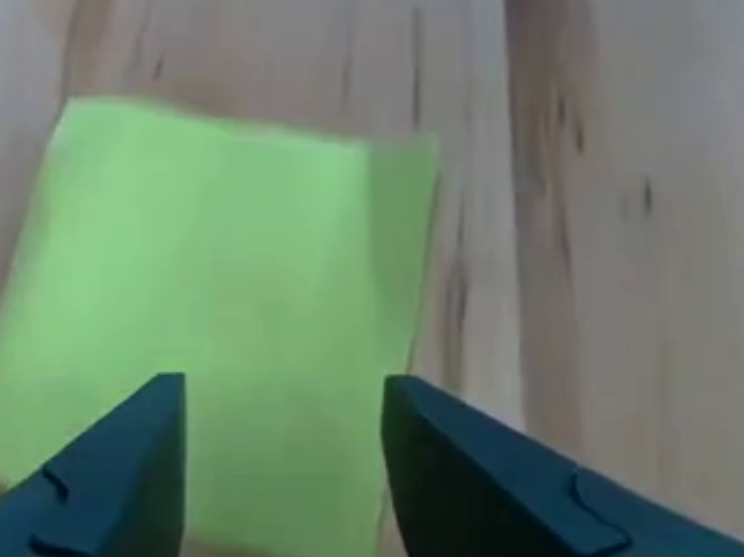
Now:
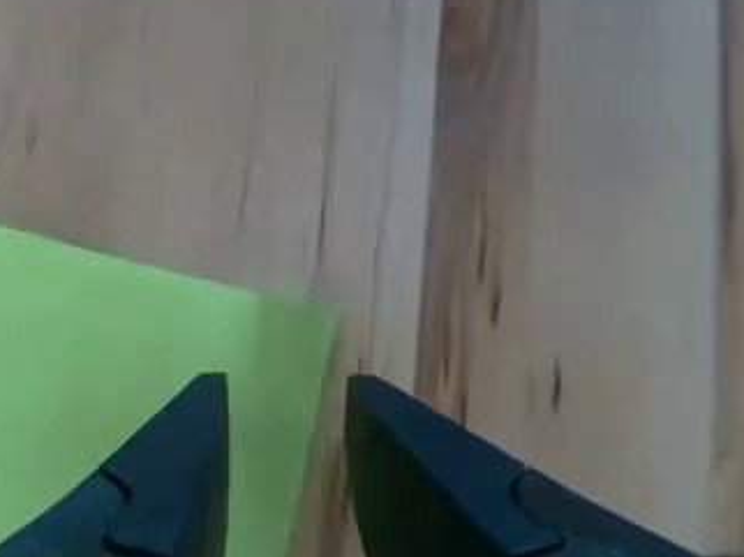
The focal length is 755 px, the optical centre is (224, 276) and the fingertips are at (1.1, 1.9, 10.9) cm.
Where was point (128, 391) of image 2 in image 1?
[251, 235]
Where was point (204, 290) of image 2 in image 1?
[317, 149]
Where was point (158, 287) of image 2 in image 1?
[276, 151]
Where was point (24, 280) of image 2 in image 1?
[160, 141]
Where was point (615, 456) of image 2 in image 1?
[714, 246]
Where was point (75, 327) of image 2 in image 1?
[203, 181]
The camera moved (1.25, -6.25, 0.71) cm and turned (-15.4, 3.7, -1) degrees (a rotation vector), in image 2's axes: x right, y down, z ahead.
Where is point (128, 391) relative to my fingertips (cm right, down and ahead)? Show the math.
In image 1: (251, 235)
Lens distortion: small
Without the rotation = (251, 235) rotated by (15.4, -3.7, 1) degrees = (205, 23)
Disparity in y = 23 - 391 = -368 px
Pixels from centre = 23 - 276 = -253 px
Depth = (focal length * move down - pixels from centre * move ahead) / disparity = (755 * (-6.25) - (-253) * 0.71) / (-368) = (-4718.75 - (-179.63)) / (-368) = -4539.12 / (-368) = 12.3 cm
Right of the camera = (x - centre x) * depth / focal length = (128 - 224) * 12.3 / 755 = -1.6 cm
Down from the camera = (y - centre y) * depth / focal length = (391 - 276) * 12.3 / 755 = 1.9 cm
From the fingertips = (right, down, depth) - fingertips = (-1.6, 1.9, 12.3) - (1.1, 1.9, 10.9) = (-2.7, 0.0, 1.4) cm
If I closed now, would that point be between the fingertips? maybe
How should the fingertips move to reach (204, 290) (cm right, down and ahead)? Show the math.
In image 1: (317, 149)
Lens distortion: small
Without the rotation = (317, 149) rotated by (15.4, -3.7, 1) degrees = (278, -72)
Disparity in y = -72 - 290 = -362 px
Pixels from centre = -72 - 276 = -348 px
Depth = (focal length * move down - pixels from centre * move ahead) / disparity = (755 * (-6.25) - (-348) * 0.71) / (-362) = (-4718.75 - (-247.08)) / (-362) = -4471.67 / (-362) = 12.4 cm
Right of the camera = (x - centre x) * depth / focal length = (204 - 224) * 12.4 / 755 = -0.3 cm
Down from the camera = (y - centre y) * depth / focal length = (290 - 276) * 12.4 / 755 = 0.2 cm
From the fingertips = (right, down, depth) - fingertips = (-0.3, 0.2, 12.4) - (1.1, 1.9, 10.9) = (-1.4, -1.7, 1.5) cm
If I closed now, would that point be between the fingertips? no
